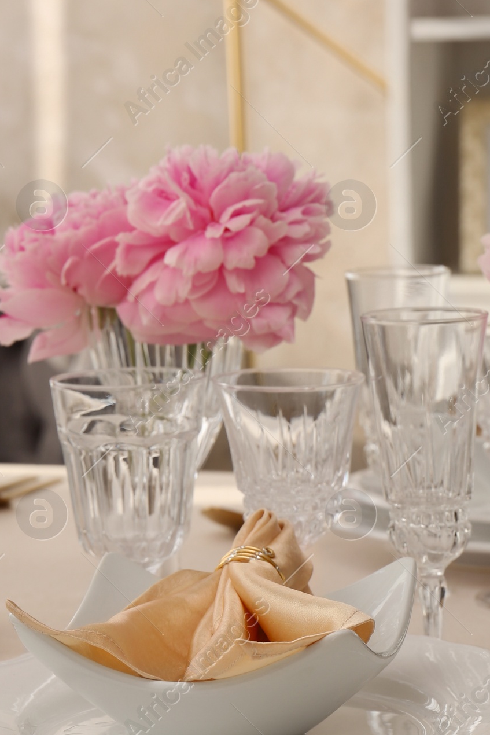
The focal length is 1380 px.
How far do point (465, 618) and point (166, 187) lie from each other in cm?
36

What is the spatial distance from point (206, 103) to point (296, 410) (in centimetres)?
220

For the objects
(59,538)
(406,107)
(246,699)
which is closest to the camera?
(246,699)

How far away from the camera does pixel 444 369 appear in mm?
774

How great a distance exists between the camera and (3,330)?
3.25ft

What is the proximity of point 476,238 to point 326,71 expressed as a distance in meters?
0.56

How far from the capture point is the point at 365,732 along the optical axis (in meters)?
0.67

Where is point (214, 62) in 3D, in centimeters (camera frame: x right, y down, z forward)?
(-6, -65, 292)

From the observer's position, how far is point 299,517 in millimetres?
887

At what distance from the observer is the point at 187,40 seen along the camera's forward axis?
2945 millimetres

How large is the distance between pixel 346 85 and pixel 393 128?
43cm

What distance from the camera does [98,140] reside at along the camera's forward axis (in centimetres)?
304

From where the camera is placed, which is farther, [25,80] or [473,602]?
[25,80]

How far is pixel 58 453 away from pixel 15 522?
736 millimetres

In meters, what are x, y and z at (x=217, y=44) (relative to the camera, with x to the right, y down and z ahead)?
(-0.06, -0.68, 2.92)

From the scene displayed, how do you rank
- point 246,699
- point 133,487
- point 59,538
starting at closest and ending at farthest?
point 246,699, point 133,487, point 59,538

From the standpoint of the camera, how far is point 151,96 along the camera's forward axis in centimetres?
299

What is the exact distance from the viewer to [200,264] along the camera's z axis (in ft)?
2.97

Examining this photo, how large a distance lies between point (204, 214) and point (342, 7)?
2030 millimetres

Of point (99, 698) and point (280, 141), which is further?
point (280, 141)

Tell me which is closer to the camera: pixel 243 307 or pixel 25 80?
pixel 243 307

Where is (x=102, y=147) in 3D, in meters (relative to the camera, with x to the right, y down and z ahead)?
(-0.31, -0.49, 3.04)

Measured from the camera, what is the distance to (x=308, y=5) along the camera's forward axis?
2.85m
